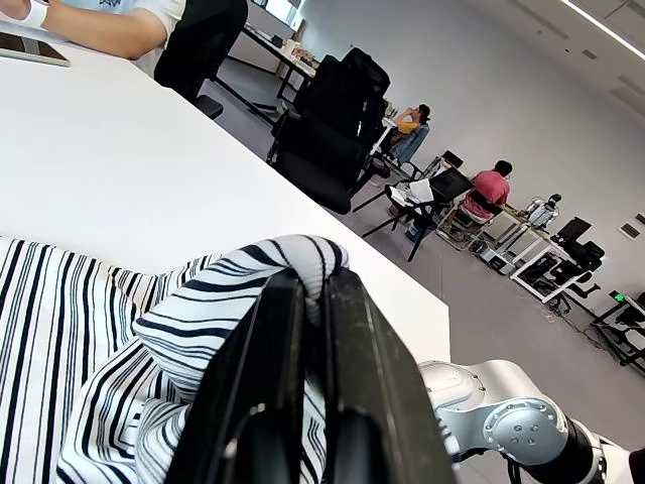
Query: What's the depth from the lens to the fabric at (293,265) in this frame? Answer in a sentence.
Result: It's 8.6cm away.
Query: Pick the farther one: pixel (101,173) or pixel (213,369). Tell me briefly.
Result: Looks like pixel (101,173).
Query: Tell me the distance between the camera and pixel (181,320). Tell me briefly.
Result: Looks like 11.4cm.
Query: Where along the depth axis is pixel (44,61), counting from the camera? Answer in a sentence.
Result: Its depth is about 48.9cm.
